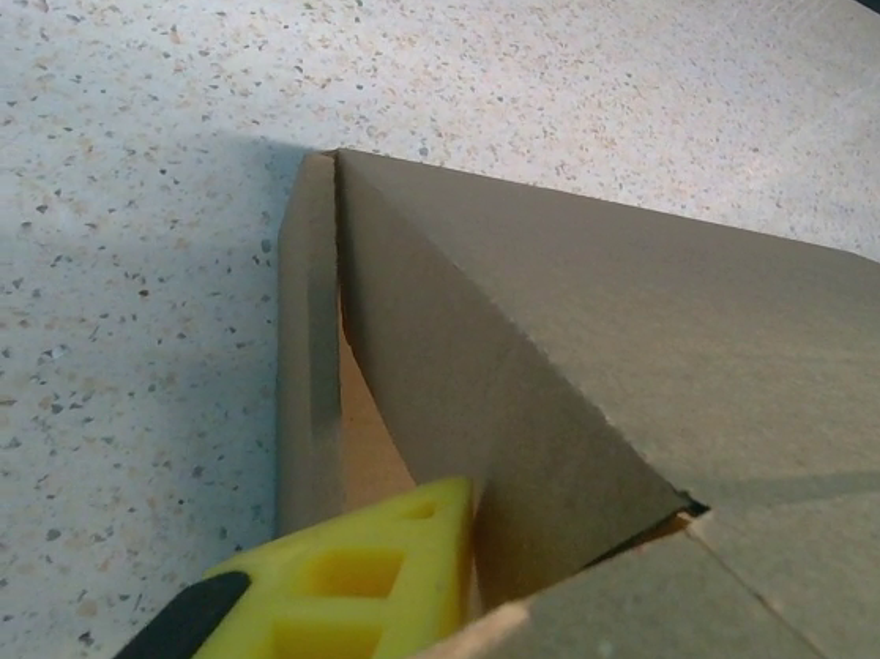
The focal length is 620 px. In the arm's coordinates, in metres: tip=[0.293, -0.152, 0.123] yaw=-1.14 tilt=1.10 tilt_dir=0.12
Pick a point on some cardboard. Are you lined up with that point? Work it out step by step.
Cardboard: at (622, 368)
Going straight down, the gripper lands at: (512, 514)
Error right in the image ≈ 0.003 m
Error up in the image ≈ 0.015 m
Image right, in the arm's axes = (cos(yaw), sin(yaw)) = (cos(-1.14), sin(-1.14)) = (0.418, -0.909)
Image up, in the arm's axes = (-sin(yaw), cos(yaw)) = (0.909, 0.418)
Move = error right × image right + error up × image up = 0.003 × (0.418, -0.909) + 0.015 × (0.909, 0.418) = (0.015, 0.004) m
Goal = tip + move = (0.293, -0.152) + (0.015, 0.004) = (0.308, -0.148) m
Length of the move = √(0.015² + 0.004²) = 0.016 m
Lined up (within 0.02 m)? 0.016 < 0.02, so yes
